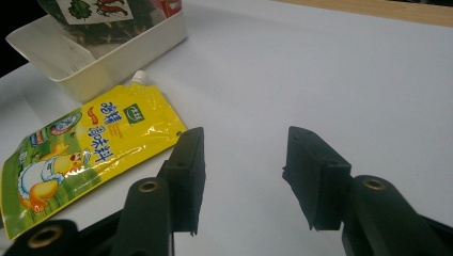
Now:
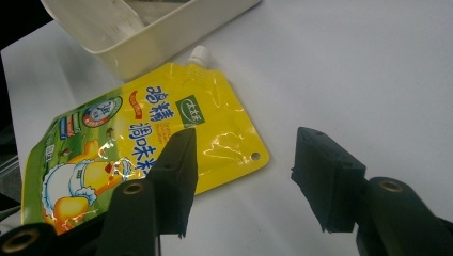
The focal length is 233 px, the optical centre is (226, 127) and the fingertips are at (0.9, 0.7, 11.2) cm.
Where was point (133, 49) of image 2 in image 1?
[88, 76]
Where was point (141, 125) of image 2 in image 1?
[97, 127]
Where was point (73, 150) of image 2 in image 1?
[43, 152]
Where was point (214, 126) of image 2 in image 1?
[151, 120]
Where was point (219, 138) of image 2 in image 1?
[153, 126]
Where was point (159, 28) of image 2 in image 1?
[109, 60]
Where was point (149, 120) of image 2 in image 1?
[103, 123]
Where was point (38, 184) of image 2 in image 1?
[15, 179]
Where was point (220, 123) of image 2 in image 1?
[155, 118]
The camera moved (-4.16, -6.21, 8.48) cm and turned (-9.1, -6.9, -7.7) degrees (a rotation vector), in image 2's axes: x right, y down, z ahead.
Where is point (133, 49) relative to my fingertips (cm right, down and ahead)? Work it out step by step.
Match in image 1: (88, 76)
Lens distortion: small
With the camera's turn undone = (88, 76) rotated by (9.1, 6.9, 7.7) degrees = (128, 24)
Disparity in y = 24 - 49 = -25 px
Pixels from centre = 24 - 127 = -103 px
Depth = (focal length × move down - pixels from centre × move ahead) / disparity = (233 × (-6.21) - (-103) × 8.48) / (-25) = (-1446.93 - (-873.44)) / (-25) = -573.49 / (-25) = 22.9 cm
Right of the camera = (x - centre x) × depth / focal length = (133 - 226) × 22.9 / 233 = -9.1 cm
Down from the camera = (y - centre y) × depth / focal length = (49 - 127) × 22.9 / 233 = -7.7 cm
From the fingertips = (right, down, depth) - fingertips = (-9.1, -7.7, 22.9) - (0.9, 0.7, 11.2) = (-10.0, -8.4, 11.7) cm
Between the fingers? no
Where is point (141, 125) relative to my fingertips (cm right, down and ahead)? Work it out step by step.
Match in image 1: (97, 127)
Lens distortion: small
With the camera's turn undone = (97, 127) rotated by (9.1, 6.9, 7.7) degrees = (133, 76)
Disparity in y = 76 - 125 = -49 px
Pixels from centre = 76 - 127 = -51 px
Depth = (focal length × move down - pixels from centre × move ahead) / disparity = (233 × (-6.21) - (-51) × 8.48) / (-49) = (-1446.93 - (-432.48)) / (-49) = -1014.45 / (-49) = 20.7 cm
Right of the camera = (x - centre x) × depth / focal length = (141 - 226) × 20.7 / 233 = -7.6 cm
Down from the camera = (y - centre y) × depth / focal length = (125 - 127) × 20.7 / 233 = -0.2 cm
From the fingertips = (right, down, depth) - fingertips = (-7.6, -0.2, 20.7) - (0.9, 0.7, 11.2) = (-8.5, -0.9, 9.5) cm
Between the fingers? no
